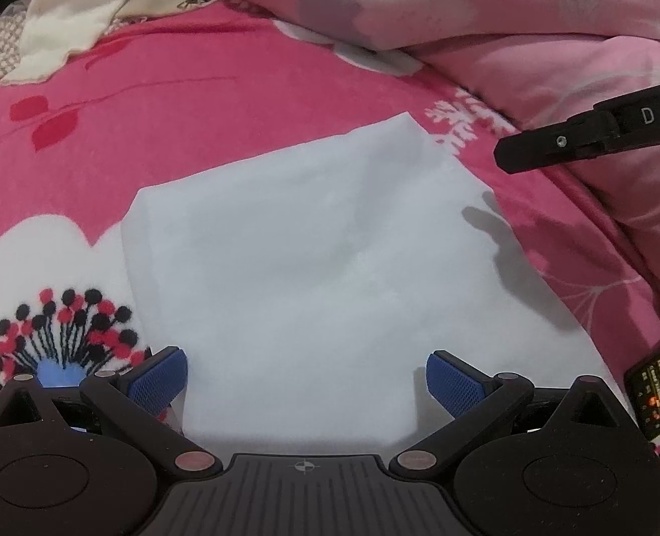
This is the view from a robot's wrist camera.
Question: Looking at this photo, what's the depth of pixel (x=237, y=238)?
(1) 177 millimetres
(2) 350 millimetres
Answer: 1

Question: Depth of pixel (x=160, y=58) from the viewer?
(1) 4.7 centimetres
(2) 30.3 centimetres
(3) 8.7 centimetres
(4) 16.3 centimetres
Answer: 2

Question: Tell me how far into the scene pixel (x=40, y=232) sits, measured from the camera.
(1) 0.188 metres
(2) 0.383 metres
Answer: 1

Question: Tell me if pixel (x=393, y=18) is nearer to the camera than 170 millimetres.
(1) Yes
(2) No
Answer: 2

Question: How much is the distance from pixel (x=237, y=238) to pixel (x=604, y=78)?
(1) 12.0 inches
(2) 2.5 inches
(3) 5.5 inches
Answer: 1

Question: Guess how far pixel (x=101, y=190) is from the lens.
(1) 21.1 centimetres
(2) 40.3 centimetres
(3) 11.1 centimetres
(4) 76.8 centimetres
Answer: 1

